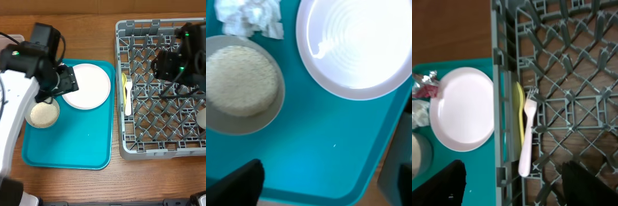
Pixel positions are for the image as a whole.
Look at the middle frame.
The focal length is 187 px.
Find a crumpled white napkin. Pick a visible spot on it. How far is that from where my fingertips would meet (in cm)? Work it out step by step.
Where the fingertips would meet: at (329, 169), depth ≈ 9.5 cm
Crumpled white napkin: at (251, 18), depth ≈ 20.7 cm
Ahead = object depth - fingertip depth = 20.7 - 9.5 = 11.2 cm
Right of the fingertips ≈ -8.8 cm
Down from the fingertips ≈ -12.9 cm
Total distance = √(ahead² + right² + down²) = √(11.2² + (-8.8)² + (-12.9)²) = 19.2 cm
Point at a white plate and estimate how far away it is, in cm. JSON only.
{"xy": [362, 42], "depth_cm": 27.0}
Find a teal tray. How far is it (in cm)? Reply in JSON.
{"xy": [320, 154], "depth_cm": 31.6}
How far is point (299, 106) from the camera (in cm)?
28.6
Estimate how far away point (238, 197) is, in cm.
7.2
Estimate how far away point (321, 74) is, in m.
0.269
